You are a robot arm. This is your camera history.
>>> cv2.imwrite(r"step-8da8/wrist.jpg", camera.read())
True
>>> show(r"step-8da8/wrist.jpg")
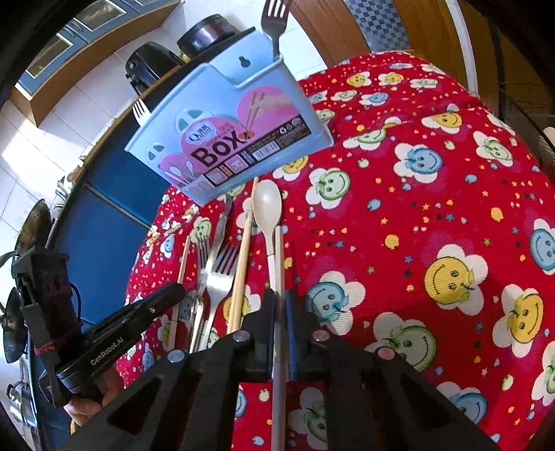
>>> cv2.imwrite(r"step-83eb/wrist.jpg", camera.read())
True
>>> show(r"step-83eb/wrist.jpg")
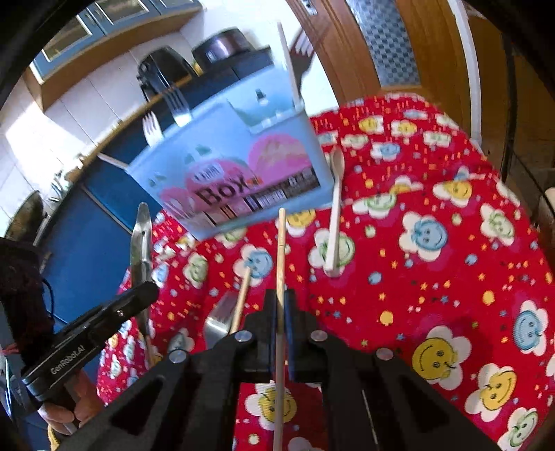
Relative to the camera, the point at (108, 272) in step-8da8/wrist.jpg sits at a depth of 505 millimetres.
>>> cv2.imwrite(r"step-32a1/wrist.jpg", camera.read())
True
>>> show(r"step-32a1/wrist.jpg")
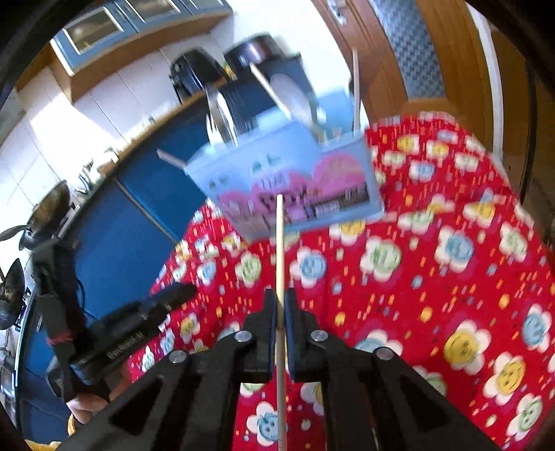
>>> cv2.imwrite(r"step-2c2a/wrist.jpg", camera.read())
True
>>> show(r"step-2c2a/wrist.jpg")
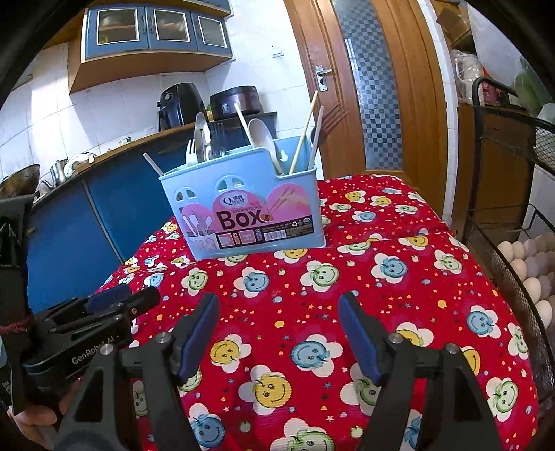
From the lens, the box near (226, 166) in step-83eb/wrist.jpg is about 172 millimetres away.
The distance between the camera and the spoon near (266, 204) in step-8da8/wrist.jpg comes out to 186 millimetres.
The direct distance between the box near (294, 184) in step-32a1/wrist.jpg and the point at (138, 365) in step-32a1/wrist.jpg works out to 354 millimetres.
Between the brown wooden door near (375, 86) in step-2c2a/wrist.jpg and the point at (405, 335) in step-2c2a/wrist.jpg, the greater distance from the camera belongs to the brown wooden door near (375, 86) in step-2c2a/wrist.jpg.
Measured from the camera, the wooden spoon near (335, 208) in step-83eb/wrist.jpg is 179 millimetres away.
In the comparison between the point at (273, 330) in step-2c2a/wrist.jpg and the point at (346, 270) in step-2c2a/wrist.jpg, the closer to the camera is the point at (273, 330) in step-2c2a/wrist.jpg.
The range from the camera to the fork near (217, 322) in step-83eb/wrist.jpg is 173 millimetres.
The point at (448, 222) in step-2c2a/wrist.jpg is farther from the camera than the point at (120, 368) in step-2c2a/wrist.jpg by 1051 millimetres.
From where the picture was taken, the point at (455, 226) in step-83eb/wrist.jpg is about 120 millimetres away.
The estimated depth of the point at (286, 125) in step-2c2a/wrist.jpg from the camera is 1330 millimetres.
